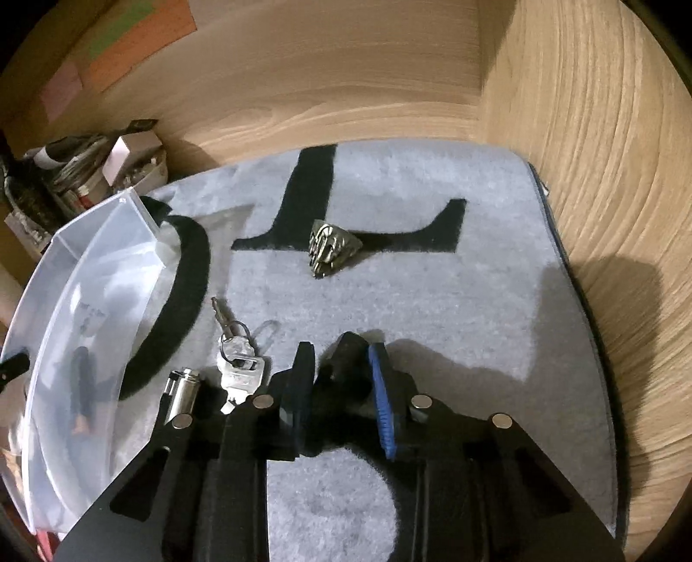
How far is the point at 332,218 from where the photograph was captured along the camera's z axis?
7.55 inches

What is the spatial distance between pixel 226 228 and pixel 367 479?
20.5cm

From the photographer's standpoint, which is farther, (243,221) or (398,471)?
(243,221)

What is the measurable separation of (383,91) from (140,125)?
1.053 feet

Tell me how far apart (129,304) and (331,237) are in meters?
0.182

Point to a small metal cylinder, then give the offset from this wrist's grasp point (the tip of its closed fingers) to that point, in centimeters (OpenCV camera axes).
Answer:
(184, 385), offset (-8.3, 1.6, -1.1)

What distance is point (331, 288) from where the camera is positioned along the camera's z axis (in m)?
0.155

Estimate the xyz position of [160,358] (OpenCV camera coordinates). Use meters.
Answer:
(-0.117, 0.047, 0.143)

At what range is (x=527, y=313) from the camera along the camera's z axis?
0.120 metres

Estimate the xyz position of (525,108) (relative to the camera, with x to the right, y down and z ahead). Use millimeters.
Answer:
(154, -146, 140)

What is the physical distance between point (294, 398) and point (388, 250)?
11.4cm

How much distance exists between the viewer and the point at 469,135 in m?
0.264

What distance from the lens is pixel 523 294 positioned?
12.7 centimetres

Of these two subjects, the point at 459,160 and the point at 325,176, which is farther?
the point at 325,176

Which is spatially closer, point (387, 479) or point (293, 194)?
point (387, 479)

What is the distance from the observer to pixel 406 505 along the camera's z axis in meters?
0.080

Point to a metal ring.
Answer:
[331,249]

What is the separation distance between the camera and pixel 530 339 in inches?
4.39

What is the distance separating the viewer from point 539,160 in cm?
14.4
